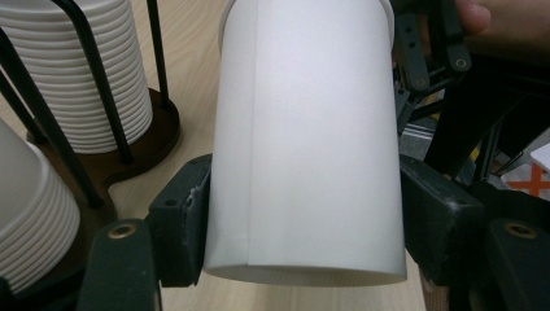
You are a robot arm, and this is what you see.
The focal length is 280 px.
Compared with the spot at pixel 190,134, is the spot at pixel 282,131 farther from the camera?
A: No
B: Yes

A: No

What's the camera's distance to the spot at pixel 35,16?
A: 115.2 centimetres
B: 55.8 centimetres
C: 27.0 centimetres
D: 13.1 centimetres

D: 13.1 centimetres

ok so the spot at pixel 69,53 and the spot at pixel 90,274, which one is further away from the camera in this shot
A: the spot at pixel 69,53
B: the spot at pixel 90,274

A: the spot at pixel 69,53

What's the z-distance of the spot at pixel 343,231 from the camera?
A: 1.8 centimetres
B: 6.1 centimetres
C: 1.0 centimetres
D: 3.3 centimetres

B: 6.1 centimetres

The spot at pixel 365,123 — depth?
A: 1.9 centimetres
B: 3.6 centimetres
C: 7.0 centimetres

C: 7.0 centimetres

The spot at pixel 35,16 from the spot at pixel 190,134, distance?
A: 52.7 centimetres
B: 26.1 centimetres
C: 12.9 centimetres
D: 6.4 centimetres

C: 12.9 centimetres

